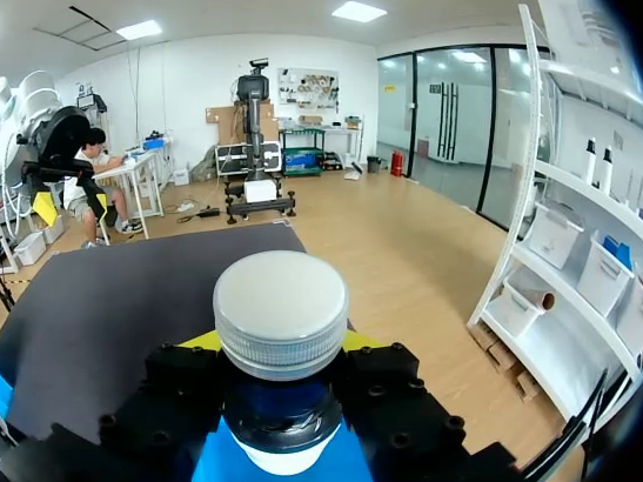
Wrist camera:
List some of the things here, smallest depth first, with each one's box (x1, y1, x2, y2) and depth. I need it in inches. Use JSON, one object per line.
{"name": "white desk", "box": [93, 153, 163, 239], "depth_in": 98.7}
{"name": "cardboard box", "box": [206, 102, 279, 145], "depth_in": 135.0}
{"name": "white plastic bin", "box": [173, 169, 189, 186], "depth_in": 137.7}
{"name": "tool pegboard", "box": [279, 68, 339, 109], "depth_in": 145.1}
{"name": "red fire extinguisher", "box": [390, 150, 404, 176], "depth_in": 148.1}
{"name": "black trash can", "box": [367, 156, 382, 173], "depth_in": 153.4}

